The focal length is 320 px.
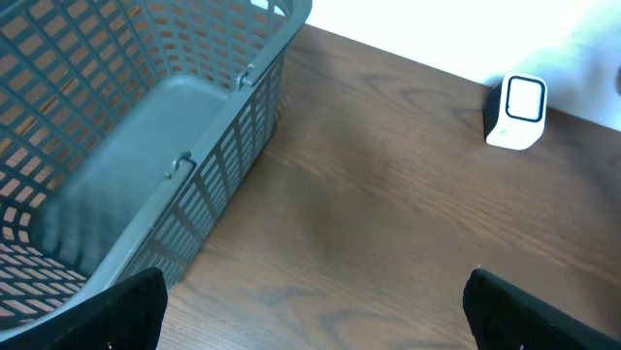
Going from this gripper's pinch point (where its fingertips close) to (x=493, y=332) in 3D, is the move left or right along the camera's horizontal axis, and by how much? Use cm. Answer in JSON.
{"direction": "right", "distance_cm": 4.9}

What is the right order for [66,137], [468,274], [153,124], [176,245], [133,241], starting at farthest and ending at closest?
[153,124], [468,274], [66,137], [176,245], [133,241]

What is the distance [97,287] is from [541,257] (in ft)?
2.079

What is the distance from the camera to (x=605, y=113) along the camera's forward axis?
0.653m

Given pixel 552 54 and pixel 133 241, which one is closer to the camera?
pixel 133 241

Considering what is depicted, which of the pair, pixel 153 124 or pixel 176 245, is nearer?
pixel 176 245

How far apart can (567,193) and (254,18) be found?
63.9cm

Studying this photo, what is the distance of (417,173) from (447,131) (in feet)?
0.402

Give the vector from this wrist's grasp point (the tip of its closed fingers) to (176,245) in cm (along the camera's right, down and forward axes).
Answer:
(-15.1, 4.4, 25.4)

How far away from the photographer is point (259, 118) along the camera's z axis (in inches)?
16.02

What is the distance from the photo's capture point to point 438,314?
1.578 ft

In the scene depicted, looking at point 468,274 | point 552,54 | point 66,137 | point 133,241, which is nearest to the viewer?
point 133,241

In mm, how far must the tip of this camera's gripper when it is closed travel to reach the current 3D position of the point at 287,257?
413

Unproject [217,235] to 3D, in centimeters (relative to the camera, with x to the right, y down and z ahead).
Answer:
(-15.0, 9.6, 49.9)

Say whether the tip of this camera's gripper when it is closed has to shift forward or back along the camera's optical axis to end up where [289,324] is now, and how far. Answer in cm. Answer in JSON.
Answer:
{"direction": "forward", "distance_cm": 36.1}

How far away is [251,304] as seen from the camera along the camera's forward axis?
1.515 feet

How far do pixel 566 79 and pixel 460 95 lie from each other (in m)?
0.196

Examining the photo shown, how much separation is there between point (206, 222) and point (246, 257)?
10.4cm

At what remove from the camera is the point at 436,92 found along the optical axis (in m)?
0.669

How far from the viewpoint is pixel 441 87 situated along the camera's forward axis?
0.677 metres

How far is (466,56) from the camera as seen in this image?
656 mm

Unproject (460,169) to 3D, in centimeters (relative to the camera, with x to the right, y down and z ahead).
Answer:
(28.0, -1.1, 59.5)

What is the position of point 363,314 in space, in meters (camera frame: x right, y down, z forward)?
(0.076, 0.209, 0.472)

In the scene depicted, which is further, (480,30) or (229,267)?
(480,30)

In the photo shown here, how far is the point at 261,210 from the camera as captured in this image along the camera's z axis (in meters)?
0.523

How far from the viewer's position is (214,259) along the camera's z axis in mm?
483

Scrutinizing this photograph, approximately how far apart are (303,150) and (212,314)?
305 mm
